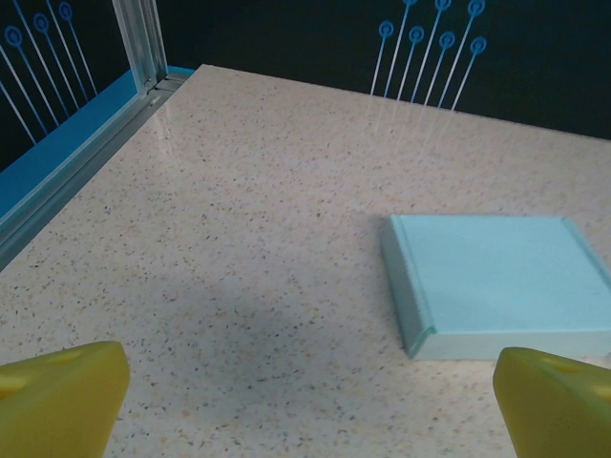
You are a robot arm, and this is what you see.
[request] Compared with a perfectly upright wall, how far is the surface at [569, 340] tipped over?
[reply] 3 deg
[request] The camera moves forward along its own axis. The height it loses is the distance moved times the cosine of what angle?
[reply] 42 deg
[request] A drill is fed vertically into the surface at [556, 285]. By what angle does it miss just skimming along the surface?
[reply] 89 deg
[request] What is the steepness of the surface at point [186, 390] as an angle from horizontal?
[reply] 0 deg
